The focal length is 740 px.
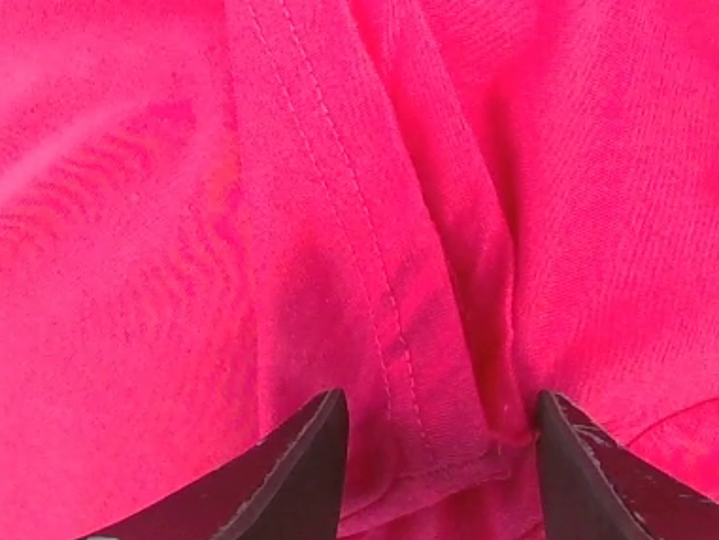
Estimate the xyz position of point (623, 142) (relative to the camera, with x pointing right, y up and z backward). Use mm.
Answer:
(50, 24, -136)

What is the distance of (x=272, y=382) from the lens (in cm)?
15.0

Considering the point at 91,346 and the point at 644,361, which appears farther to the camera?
the point at 91,346

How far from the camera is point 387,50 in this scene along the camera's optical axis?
14.3cm

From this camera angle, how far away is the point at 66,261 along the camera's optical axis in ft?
0.566

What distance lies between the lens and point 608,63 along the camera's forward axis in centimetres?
13.6

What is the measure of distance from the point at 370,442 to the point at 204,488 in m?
0.055

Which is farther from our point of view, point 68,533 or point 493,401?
point 68,533

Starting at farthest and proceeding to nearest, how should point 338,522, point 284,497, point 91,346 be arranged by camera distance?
point 91,346 > point 338,522 > point 284,497

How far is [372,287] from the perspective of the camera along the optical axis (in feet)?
0.466

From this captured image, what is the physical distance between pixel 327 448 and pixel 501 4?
8.9 centimetres

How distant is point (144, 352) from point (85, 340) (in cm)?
1.4

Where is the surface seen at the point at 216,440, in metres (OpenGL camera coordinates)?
(-0.031, -0.037, -0.162)

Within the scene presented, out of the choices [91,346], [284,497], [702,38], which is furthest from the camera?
[91,346]

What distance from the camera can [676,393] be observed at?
0.134 meters

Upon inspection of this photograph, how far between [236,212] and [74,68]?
0.049m

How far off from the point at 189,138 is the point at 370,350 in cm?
6.2

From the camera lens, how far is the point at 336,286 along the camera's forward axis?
0.146 metres

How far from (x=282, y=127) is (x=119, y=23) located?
51 mm

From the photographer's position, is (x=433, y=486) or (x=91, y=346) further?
(x=91, y=346)

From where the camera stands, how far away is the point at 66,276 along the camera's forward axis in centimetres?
17.2

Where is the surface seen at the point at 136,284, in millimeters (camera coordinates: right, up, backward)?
(-48, -3, -168)

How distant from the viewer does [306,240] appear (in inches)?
5.75
